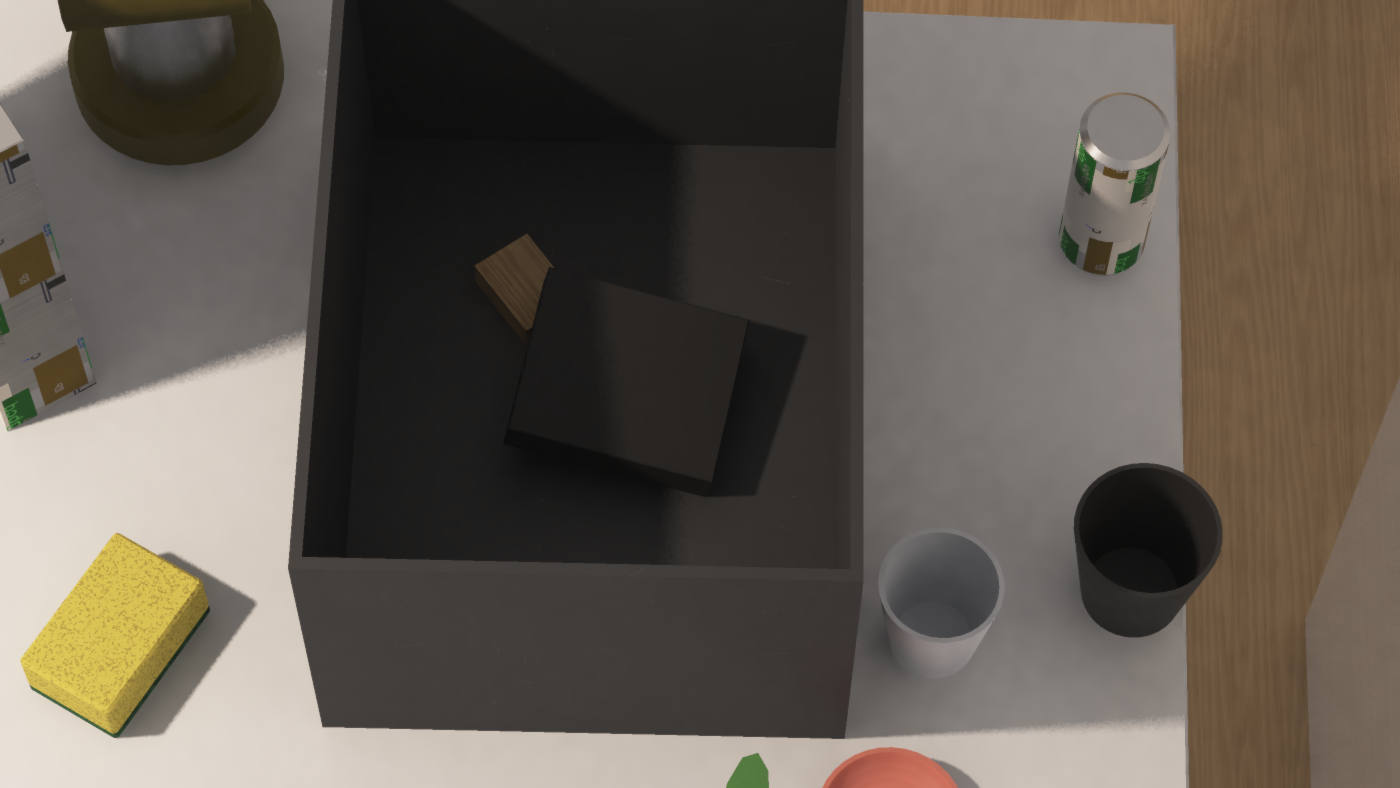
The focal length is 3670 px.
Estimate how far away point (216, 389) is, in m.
2.209
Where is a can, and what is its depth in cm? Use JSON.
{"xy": [1113, 183], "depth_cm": 214.9}
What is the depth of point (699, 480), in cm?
215.1
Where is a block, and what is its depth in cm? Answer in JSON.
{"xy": [515, 282], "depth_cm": 221.8}
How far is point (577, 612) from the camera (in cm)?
195.7
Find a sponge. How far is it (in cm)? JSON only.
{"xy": [115, 635], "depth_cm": 209.1}
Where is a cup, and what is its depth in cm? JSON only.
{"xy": [1143, 546], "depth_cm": 216.0}
